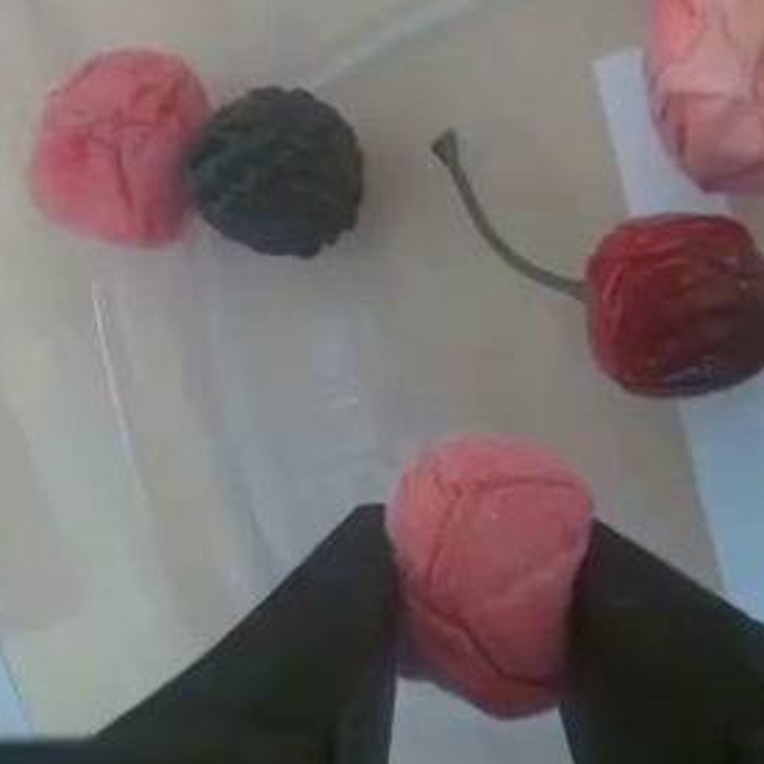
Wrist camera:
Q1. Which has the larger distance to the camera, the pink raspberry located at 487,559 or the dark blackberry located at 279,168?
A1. dark blackberry

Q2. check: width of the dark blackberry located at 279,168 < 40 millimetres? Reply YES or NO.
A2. YES.

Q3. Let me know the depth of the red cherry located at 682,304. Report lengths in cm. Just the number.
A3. 10.3

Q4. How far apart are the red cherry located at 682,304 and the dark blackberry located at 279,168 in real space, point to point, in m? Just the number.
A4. 0.052

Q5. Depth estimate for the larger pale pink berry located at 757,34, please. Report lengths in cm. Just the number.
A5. 8.9

